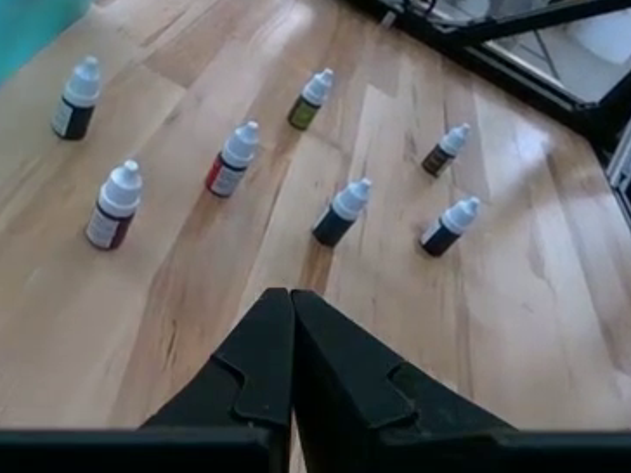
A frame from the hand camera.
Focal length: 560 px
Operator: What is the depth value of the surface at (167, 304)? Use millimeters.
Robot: Somewhere near 257 mm.
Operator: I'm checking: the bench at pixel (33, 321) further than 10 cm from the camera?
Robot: Yes
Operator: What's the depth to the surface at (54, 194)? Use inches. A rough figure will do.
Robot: 10 in or so.
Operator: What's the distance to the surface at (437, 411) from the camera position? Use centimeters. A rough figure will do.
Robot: 6 cm or so.
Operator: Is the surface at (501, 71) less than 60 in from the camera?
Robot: Yes
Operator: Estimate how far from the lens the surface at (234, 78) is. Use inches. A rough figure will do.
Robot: The camera is 17 in from the surface at (234, 78).
